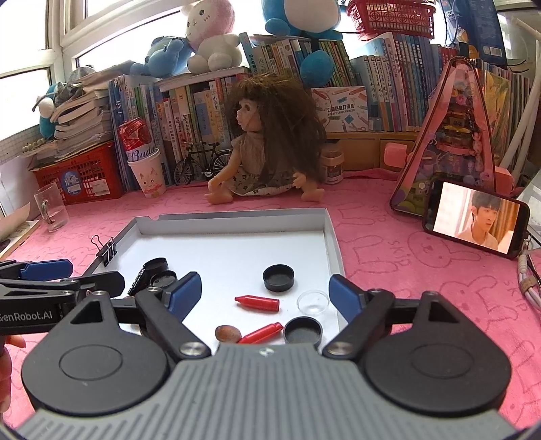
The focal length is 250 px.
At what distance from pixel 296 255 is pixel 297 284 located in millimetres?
48

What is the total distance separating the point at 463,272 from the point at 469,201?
0.329ft

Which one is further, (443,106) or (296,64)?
(296,64)

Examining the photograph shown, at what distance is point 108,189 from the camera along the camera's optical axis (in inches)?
22.20

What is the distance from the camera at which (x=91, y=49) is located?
1.956ft

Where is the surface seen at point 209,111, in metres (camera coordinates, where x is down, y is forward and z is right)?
(-0.239, 0.535, -0.133)

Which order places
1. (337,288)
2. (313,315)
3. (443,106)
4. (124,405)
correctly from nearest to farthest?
(124,405), (337,288), (313,315), (443,106)

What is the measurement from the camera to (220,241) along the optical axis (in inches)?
13.60

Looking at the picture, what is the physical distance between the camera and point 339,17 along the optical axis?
1.494 feet

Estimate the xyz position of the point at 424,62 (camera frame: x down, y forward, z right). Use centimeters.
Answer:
(-34.6, 40.9, 35.5)

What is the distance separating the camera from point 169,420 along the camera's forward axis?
3.2 cm

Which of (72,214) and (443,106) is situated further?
(72,214)

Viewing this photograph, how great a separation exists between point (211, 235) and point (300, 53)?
1.409ft

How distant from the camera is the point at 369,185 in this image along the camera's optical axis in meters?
0.46

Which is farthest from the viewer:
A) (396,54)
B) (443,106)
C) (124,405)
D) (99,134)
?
(99,134)

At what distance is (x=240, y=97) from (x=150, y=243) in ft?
0.93

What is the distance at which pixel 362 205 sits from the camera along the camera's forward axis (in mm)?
394

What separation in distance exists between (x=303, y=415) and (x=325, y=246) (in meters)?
0.28

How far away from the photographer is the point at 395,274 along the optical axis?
0.25 metres

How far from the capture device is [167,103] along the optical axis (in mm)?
508

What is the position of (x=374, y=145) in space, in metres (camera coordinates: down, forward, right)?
(-0.148, 0.484, 0.227)

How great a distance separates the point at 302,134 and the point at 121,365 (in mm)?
398
